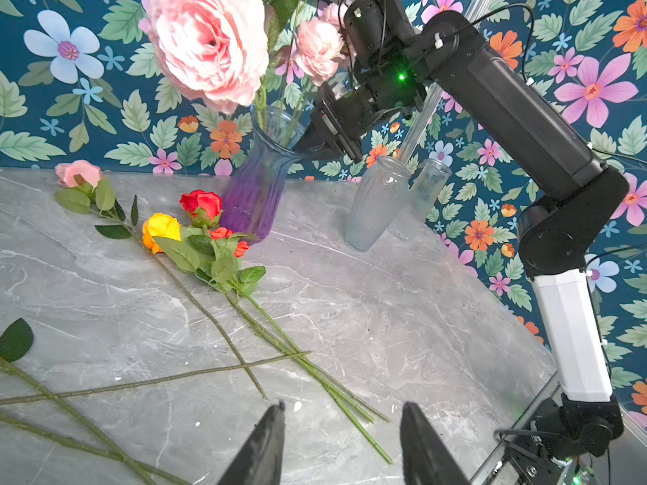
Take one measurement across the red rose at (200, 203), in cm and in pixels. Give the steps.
Physical size ≈ 4.9 cm
Opposite edges: (198, 222), (202, 191)
Apparent size = √((202 − 198)² + (222 − 191)²) = 31 px
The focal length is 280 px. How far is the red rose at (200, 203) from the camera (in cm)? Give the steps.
Depth = focal length × physical size / apparent size = 280 × 4.9 / 31 = 44.3 cm
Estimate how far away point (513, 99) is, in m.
0.301
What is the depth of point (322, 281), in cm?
56.0
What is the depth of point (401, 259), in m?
0.721
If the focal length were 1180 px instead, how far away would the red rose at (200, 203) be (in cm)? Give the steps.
Depth = focal length × physical size / apparent size = 1180 × 4.9 / 31 = 186.5 cm
